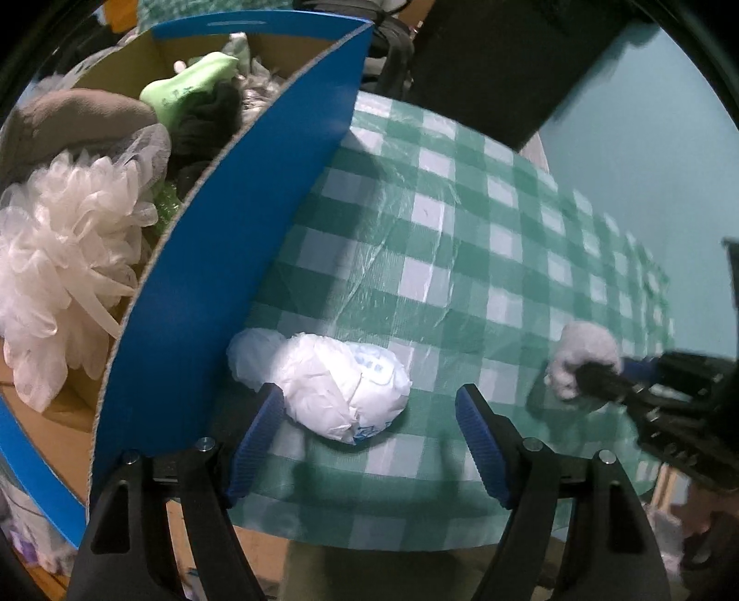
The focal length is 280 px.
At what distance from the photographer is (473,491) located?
15.8cm

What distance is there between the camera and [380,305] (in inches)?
7.01

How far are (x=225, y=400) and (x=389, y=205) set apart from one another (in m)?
0.172

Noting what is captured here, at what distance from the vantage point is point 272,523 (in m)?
0.131

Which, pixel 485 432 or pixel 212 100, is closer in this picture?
pixel 485 432

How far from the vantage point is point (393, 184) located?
0.204 m

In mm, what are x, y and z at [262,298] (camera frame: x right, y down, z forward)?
(-65, -8, 166)

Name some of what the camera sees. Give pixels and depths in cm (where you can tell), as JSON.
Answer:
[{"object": "green checked tablecloth", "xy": [462, 258], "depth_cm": 19.8}, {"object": "cardboard box", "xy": [222, 278]}, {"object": "white mesh bath pouf", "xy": [59, 258]}]

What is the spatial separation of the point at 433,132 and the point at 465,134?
40mm

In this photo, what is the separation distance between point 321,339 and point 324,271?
6.1 centimetres

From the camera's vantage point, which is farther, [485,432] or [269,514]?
[269,514]

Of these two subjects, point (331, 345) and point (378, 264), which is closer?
point (331, 345)

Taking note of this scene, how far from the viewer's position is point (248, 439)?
74 mm

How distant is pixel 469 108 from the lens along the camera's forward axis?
77.7 centimetres

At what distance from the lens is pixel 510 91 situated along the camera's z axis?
642mm

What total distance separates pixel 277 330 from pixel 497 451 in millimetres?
134

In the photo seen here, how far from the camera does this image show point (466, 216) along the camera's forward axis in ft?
0.686

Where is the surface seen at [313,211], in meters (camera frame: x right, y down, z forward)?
(-0.037, -0.069, 0.186)
